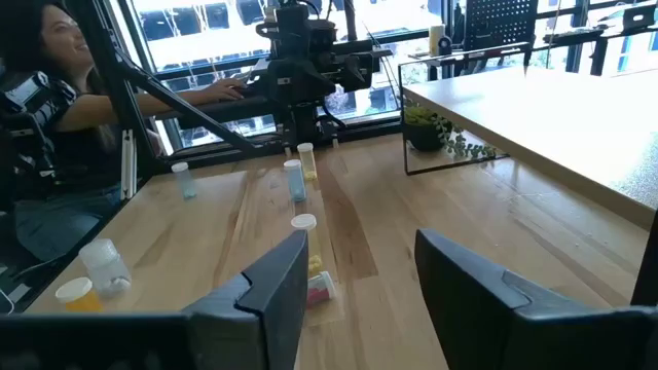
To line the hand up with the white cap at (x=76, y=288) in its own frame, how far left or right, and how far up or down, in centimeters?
Move 25.0 centimeters left and 14.0 centimeters down.
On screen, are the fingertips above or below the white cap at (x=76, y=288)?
The fingertips appear above the white cap at (x=76, y=288) in the picture.
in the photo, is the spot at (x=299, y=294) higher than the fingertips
No.
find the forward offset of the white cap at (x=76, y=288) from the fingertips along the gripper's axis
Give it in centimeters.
About 15.4 centimeters along the axis.
